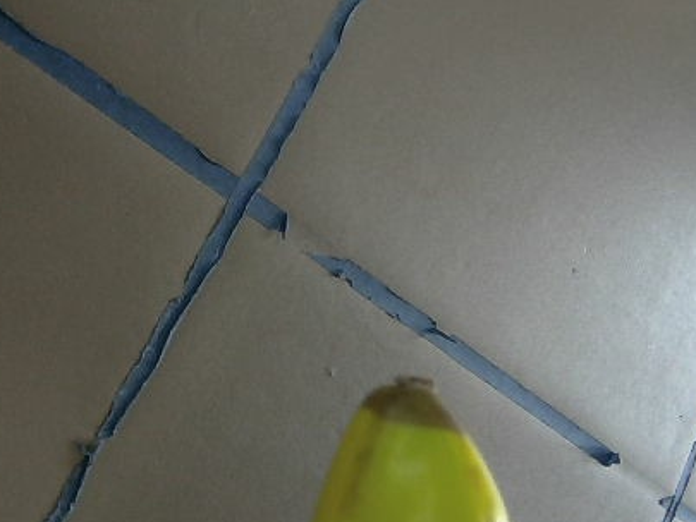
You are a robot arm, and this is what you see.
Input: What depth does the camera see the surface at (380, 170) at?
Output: Looks like 353 mm.
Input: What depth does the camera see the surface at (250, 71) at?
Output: Looks like 307 mm.
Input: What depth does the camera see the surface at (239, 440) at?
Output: Looks like 327 mm.
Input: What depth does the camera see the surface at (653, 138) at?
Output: Looks like 473 mm.
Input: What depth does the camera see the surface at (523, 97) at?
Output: Looks like 401 mm.
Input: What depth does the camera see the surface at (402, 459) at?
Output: Looks like 132 mm.
